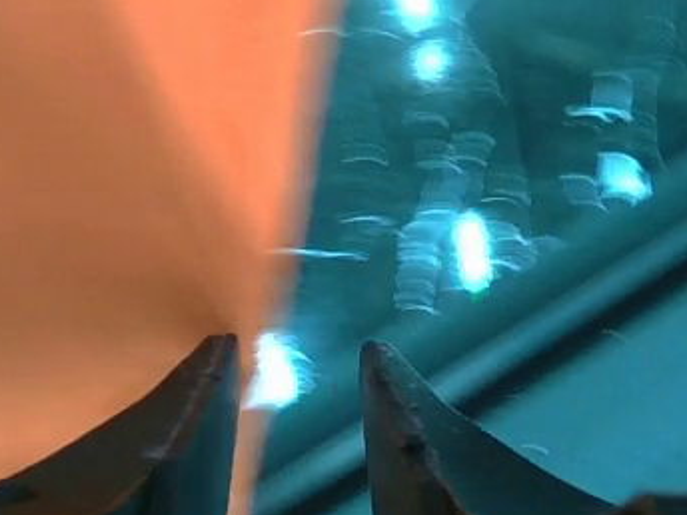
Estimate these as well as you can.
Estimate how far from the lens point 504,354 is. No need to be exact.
roughly 8in
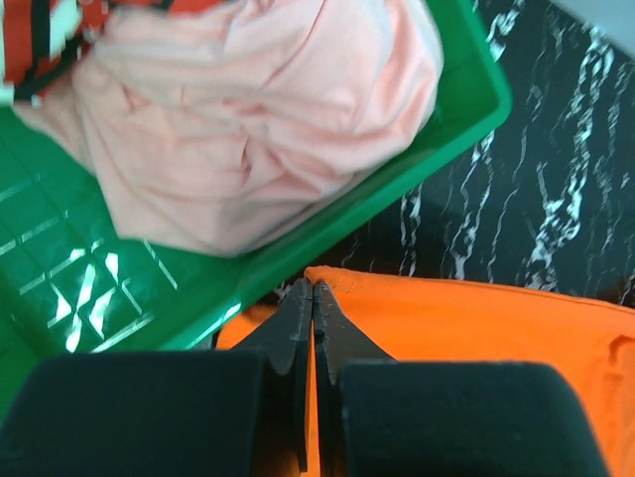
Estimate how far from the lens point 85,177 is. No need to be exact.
roughly 9in
